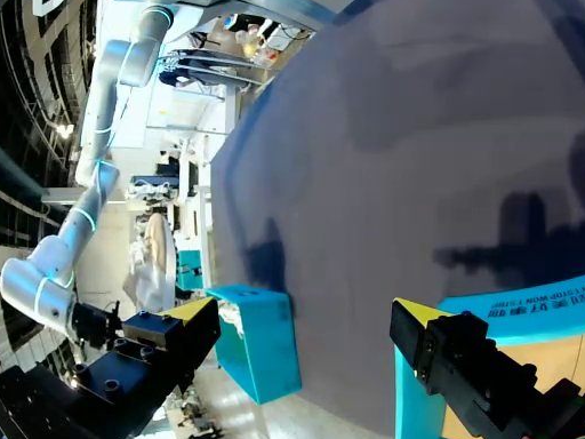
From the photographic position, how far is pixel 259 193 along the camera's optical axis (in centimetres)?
73.7

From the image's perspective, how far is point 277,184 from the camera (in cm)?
65.1

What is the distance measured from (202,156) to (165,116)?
103.2cm

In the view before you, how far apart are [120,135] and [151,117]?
225.4 cm

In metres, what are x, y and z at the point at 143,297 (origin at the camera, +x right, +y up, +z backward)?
(-0.292, -0.154, -0.390)

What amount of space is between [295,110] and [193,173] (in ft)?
13.336

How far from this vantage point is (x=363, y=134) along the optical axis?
0.402 metres

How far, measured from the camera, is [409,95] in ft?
1.041

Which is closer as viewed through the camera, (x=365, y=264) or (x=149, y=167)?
(x=365, y=264)

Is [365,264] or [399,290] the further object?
[365,264]

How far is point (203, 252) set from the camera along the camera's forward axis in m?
1.605

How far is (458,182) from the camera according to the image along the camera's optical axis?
0.872ft

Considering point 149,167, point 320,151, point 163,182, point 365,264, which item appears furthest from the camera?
point 149,167

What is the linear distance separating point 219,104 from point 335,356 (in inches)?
145.78

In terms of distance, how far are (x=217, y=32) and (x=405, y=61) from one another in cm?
316.0

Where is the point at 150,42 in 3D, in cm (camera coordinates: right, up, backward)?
(-38.8, 46.0, -42.8)

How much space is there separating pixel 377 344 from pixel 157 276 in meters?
0.436

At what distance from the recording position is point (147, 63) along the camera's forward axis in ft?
1.439

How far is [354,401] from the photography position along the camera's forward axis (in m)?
0.408

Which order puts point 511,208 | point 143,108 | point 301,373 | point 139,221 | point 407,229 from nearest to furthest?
point 511,208, point 407,229, point 301,373, point 143,108, point 139,221

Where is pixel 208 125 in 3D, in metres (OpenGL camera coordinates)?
(-1.471, 1.613, -3.782)

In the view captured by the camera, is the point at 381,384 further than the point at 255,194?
No

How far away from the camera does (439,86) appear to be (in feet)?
0.890
